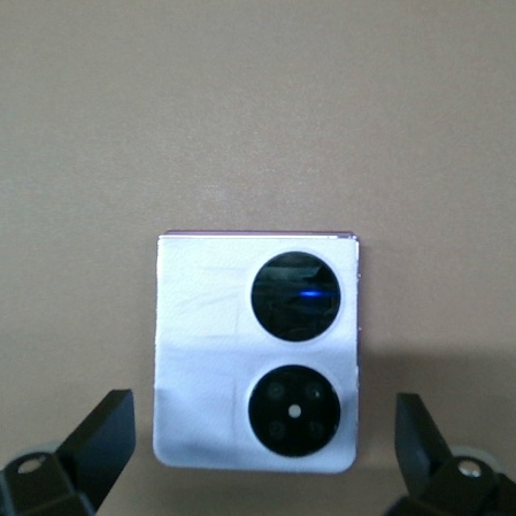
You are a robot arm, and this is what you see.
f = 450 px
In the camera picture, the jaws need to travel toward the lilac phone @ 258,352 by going up.
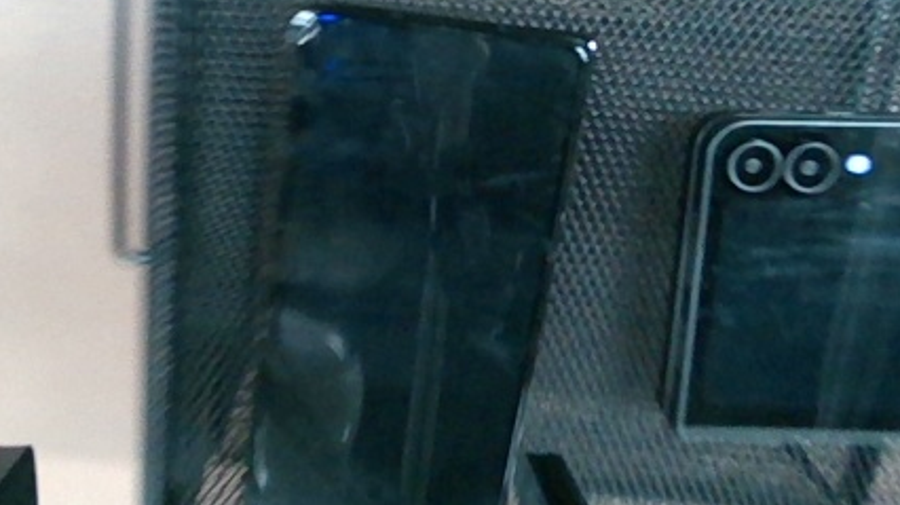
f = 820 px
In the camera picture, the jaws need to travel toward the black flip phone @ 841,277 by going up.
